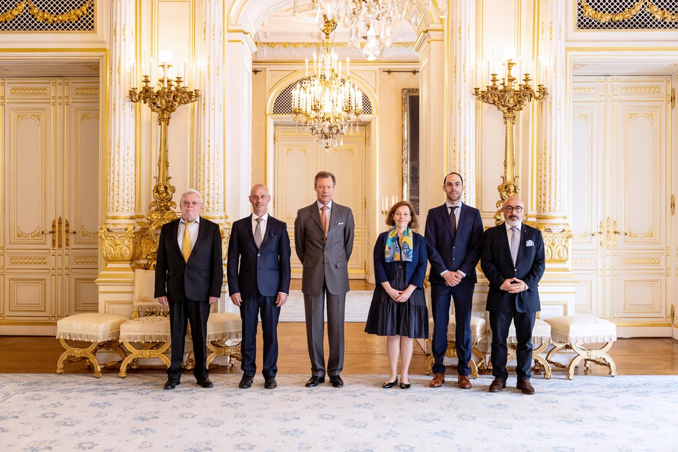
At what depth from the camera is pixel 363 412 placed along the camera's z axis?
169 inches

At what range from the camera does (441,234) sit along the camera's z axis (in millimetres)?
5047

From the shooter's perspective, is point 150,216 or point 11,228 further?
point 11,228

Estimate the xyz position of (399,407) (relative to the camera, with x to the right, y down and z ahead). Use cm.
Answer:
(41, 122, 441)

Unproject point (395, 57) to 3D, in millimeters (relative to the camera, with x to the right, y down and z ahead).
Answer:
(988, -2944, 11500)

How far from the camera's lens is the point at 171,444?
12.0 ft

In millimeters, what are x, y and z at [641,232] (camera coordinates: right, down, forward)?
(3267, 72, 7102)

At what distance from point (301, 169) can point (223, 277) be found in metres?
6.90

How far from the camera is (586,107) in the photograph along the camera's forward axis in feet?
23.3

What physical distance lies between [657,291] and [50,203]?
6.67 metres

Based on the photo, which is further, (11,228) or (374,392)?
(11,228)

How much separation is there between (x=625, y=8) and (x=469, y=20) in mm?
1572

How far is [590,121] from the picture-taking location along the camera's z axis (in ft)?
23.3

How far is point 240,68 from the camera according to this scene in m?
6.20

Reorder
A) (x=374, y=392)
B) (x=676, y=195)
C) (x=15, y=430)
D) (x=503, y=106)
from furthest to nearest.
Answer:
(x=676, y=195)
(x=503, y=106)
(x=374, y=392)
(x=15, y=430)

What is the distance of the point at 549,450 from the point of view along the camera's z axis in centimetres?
360

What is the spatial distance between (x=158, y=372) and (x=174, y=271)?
42.3 inches

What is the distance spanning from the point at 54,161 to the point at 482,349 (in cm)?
495

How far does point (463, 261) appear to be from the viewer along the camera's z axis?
16.4 feet

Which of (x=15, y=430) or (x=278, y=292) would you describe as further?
(x=278, y=292)

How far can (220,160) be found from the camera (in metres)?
6.05

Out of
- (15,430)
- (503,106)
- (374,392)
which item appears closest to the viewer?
(15,430)

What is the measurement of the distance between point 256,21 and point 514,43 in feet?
8.54
